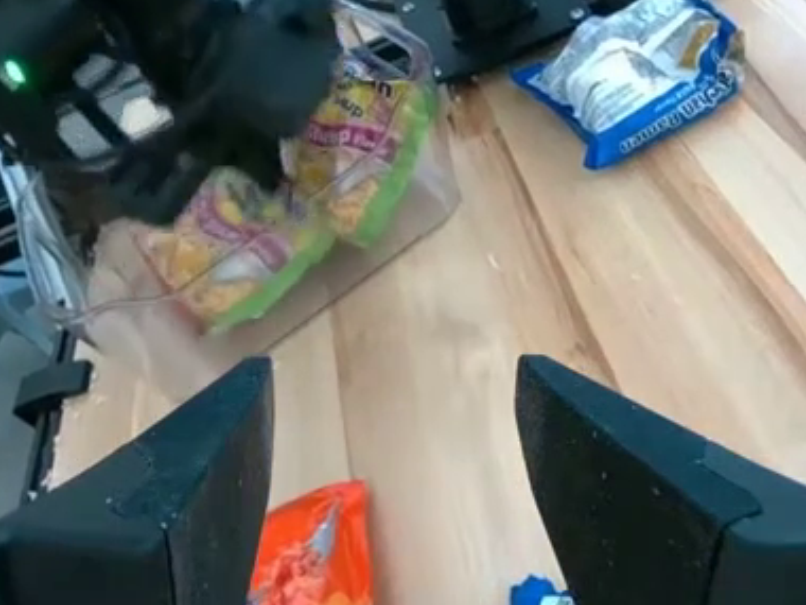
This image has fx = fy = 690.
How wide is the blue-white-yellow packet at (637, 79), for grasping purposes? In centimetres, please. Answer: ~10.8 cm
Guess how far the blue-white-yellow packet at (637, 79) is from the lens. In centimetres, please. Answer: ~40.4 cm
